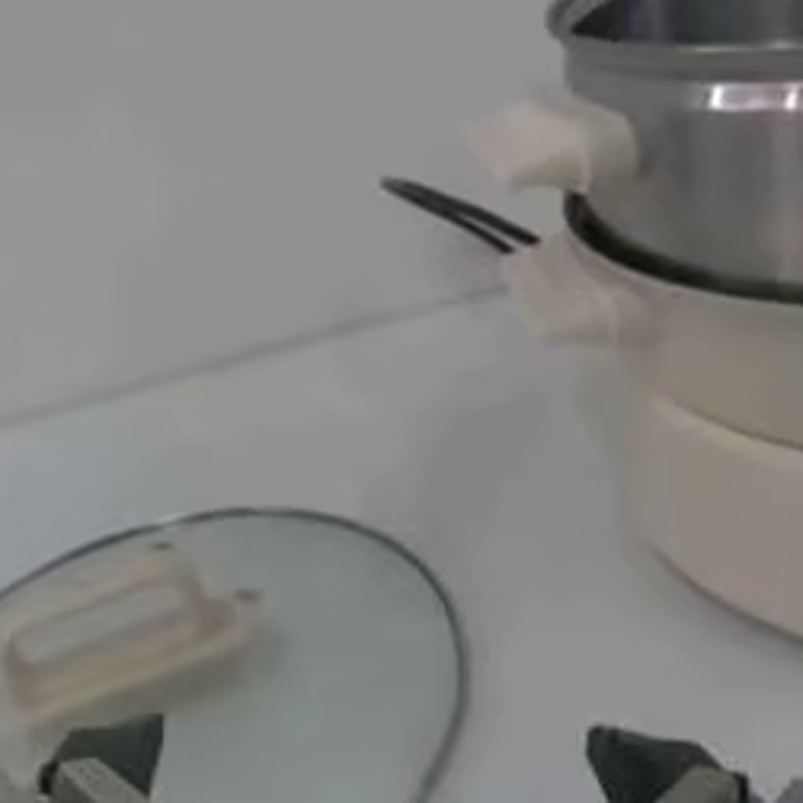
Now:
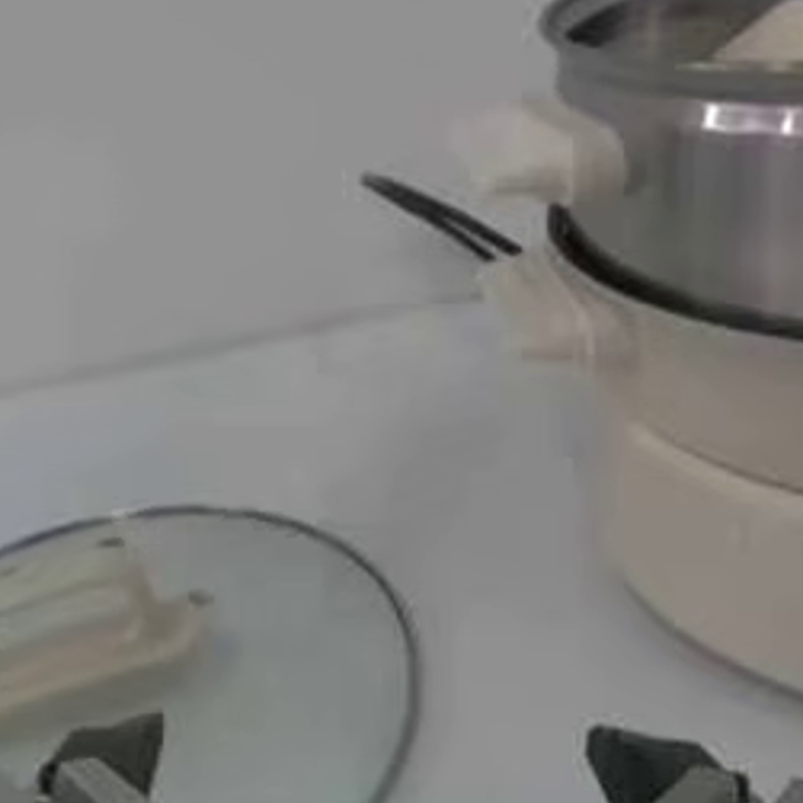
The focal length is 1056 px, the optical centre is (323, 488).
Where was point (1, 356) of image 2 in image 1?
[39, 377]
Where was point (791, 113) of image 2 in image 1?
[795, 88]
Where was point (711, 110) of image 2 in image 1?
[716, 91]
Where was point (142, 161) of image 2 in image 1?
[165, 179]
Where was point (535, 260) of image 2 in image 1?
[555, 248]
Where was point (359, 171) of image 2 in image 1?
[381, 176]
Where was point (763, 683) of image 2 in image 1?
[802, 643]
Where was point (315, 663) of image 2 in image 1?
[364, 650]
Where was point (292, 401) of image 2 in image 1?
[325, 402]
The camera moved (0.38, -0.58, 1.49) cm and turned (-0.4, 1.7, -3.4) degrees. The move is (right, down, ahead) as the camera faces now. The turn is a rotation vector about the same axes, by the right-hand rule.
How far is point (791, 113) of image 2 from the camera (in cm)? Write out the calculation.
In image 1: (795, 88)
Lens distortion: small
Without the rotation = (795, 88) rotated by (0.4, -1.7, 3.4) degrees = (782, 112)
Parallax in x = 782 − 791 = -9 px, too small to triangulate
Depth by eye ≈ 26.5 cm
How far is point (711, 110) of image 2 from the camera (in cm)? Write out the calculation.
In image 1: (716, 91)
Lens distortion: small
Without the rotation = (716, 91) rotated by (0.4, -1.7, 3.4) degrees = (704, 110)
Parallax in x = 704 − 711 = -7 px, too small to triangulate
Depth by eye ≈ 28.0 cm
